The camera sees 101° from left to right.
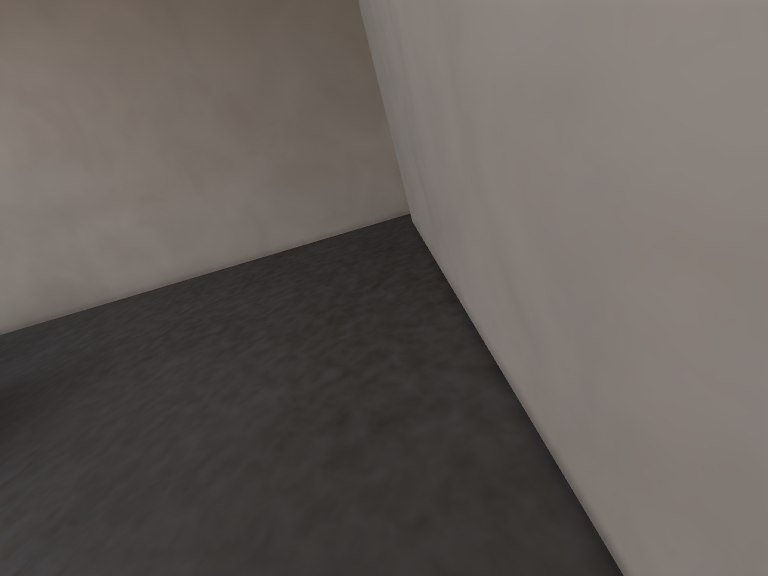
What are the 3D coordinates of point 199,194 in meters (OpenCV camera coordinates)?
(-1.091, -0.553, 1.889)

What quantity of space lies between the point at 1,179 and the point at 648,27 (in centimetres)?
284.4

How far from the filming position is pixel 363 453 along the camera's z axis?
57.5 cm

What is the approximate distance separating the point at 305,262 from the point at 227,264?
707mm

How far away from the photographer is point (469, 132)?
0.442 meters

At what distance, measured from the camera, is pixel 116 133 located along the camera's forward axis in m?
1.731

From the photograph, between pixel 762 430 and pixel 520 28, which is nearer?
pixel 762 430

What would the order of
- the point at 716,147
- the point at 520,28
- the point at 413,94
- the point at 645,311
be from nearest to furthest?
1. the point at 716,147
2. the point at 645,311
3. the point at 520,28
4. the point at 413,94

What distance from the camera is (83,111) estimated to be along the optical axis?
1680 mm

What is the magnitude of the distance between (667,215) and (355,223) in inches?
75.33

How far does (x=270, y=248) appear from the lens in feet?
6.735

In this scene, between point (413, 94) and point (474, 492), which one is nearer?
point (474, 492)

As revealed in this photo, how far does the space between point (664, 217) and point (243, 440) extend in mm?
776

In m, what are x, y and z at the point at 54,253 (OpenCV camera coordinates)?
(-2.047, -0.214, 1.984)

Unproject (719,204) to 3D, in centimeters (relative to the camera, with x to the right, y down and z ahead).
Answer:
(14.9, -3.7, 14.2)

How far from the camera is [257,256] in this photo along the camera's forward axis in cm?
207.0

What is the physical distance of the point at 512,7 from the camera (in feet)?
0.842

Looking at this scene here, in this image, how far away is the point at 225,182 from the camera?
186.9cm

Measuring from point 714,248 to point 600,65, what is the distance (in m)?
0.120

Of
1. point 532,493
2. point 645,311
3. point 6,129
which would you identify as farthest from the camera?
point 6,129

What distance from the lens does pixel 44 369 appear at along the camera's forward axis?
138.5cm

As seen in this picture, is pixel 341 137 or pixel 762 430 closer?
pixel 762 430

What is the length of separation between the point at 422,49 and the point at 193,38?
1646 millimetres
